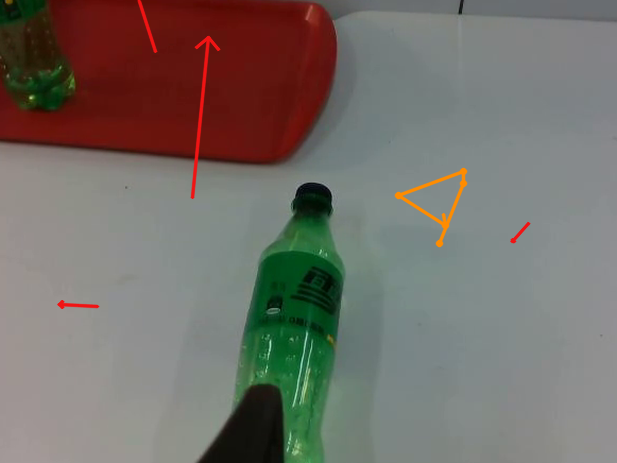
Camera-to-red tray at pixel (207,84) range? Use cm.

Roughly 64.8 cm from the viewpoint.

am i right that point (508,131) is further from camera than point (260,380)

yes

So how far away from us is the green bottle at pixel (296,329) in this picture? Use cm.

That's 38.9 cm.

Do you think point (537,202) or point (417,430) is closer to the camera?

Point (417,430), it seems.

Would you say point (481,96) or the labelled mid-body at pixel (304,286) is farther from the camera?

Point (481,96) is the more distant one.

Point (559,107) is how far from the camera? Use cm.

About 62.0 cm from the camera.

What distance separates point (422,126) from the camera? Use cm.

Depth: 60.5 cm.

